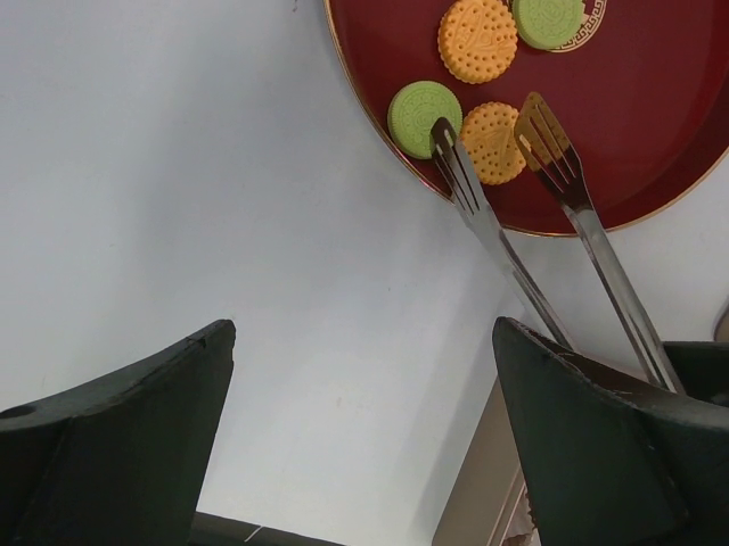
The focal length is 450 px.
From the viewpoint of this photo, the surface at (236, 159) is 251 mm away.
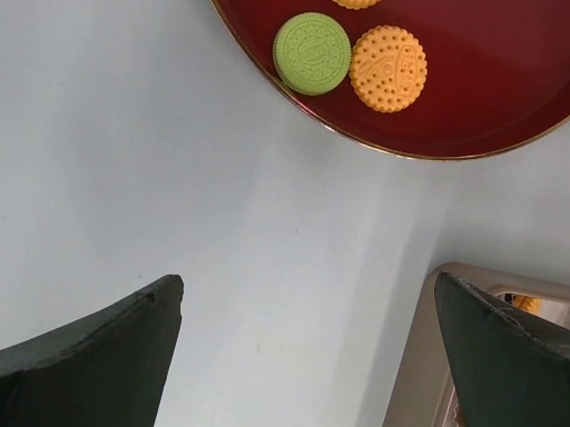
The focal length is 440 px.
From the viewpoint of this photo, the surface at (222, 308) is 269 mm away.
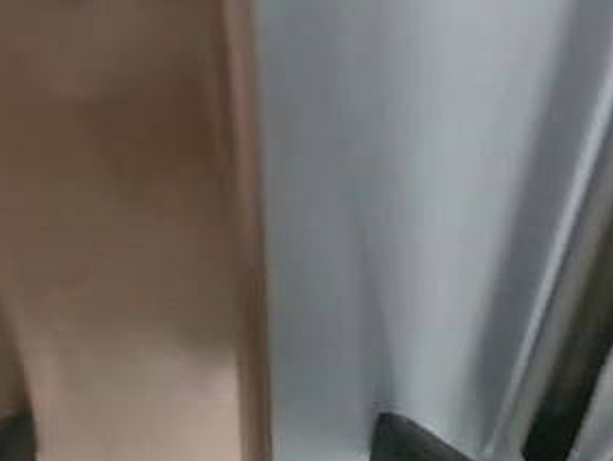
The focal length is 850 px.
From the viewpoint of this photo, the surface at (557, 407) is 150 mm away.
